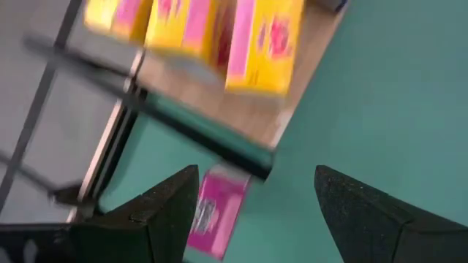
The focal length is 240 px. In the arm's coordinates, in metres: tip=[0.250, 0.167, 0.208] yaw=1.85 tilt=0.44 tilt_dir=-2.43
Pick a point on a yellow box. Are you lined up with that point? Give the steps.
Yellow box: pixel (267, 24)
Where the gripper would land: (275, 156)
Error right in the image ≈ 0.002 m
Error up in the image ≈ 0.095 m
Image right, in the arm's axes = (cos(yaw), sin(yaw)) = (cos(1.85), sin(1.85)) = (-0.276, 0.961)
Image up, in the arm's axes = (-sin(yaw), cos(yaw)) = (-0.961, -0.276)
Move = error right × image right + error up × image up = 0.002 × (-0.276, 0.961) + 0.095 × (-0.961, -0.276) = (-0.092, -0.024) m
Goal = tip + move = (0.250, 0.167) + (-0.092, -0.024) = (0.158, 0.143) m
Length of the move = √((-0.092)² + (-0.024)²) = 0.095 m
Lined up (within 0.02 m)? 0.095 ≥ 0.02, so no
